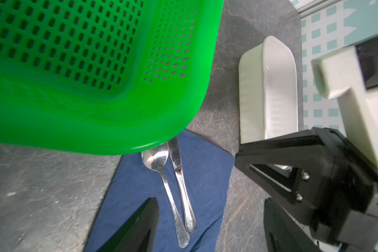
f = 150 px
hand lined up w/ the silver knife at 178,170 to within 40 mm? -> no
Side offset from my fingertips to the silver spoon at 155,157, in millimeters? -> 68 mm to the left
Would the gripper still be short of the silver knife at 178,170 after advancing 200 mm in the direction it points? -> no
